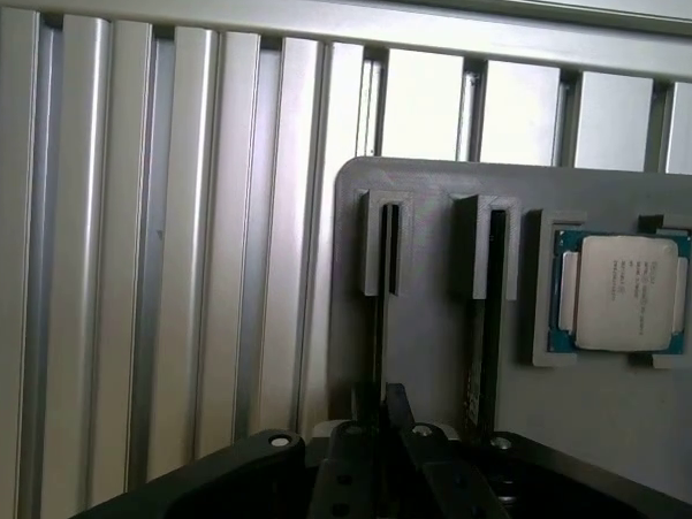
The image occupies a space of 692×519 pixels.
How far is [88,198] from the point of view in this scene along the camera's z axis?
168 millimetres

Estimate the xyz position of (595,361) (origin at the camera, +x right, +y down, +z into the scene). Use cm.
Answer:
(9.8, 4.0, 17.7)

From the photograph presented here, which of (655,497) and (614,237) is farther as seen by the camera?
(614,237)

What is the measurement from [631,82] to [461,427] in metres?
0.156

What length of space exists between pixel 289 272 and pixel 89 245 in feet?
0.249

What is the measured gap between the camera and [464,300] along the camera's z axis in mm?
172

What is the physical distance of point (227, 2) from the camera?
0.562ft

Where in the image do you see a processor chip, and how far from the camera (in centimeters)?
(621, 291), 16.3 centimeters

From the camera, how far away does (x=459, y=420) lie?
6.78 inches

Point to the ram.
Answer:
(380, 330)

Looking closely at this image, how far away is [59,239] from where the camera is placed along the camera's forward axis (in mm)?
167

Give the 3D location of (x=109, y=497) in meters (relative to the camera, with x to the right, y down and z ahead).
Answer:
(-0.091, 0.092, 0.170)

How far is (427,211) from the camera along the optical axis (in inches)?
6.71

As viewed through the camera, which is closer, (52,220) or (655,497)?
(655,497)

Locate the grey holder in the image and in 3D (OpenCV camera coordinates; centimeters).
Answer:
[428, 216], at (3.1, -1.6, 17.0)

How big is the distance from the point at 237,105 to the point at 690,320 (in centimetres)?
18.9

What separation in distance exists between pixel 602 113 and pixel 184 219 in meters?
0.172

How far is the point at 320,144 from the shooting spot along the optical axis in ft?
0.576

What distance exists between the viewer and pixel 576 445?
0.581 feet

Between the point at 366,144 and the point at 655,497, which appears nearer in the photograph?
the point at 655,497
